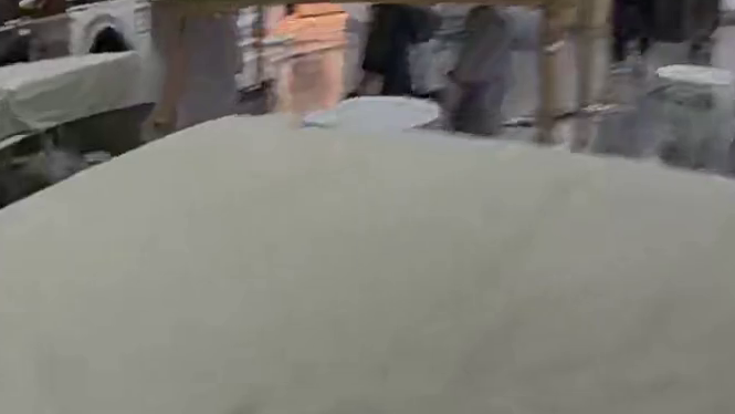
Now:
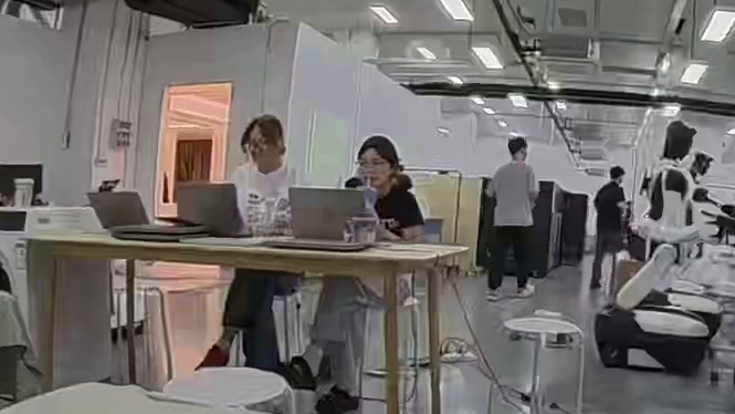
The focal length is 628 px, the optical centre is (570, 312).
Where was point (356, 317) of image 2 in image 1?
[502, 59]
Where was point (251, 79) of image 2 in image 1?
out of view
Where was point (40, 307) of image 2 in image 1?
[164, 67]
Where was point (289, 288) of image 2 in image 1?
[425, 35]
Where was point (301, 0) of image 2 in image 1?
out of view
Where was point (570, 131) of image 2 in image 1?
out of view
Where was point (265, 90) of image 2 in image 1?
out of view
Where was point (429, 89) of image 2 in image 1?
out of view
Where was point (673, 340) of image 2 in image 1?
out of view
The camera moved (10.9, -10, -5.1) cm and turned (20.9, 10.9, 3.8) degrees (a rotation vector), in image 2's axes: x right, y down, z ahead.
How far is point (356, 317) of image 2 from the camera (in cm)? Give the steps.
Same point in image 1: (502, 59)
Lens distortion: too large to triangulate
Estimated depth ≈ 255.9 cm
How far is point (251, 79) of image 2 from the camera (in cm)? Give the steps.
Same point in image 1: out of view, so can't triangulate
Estimated depth ≈ 633.6 cm
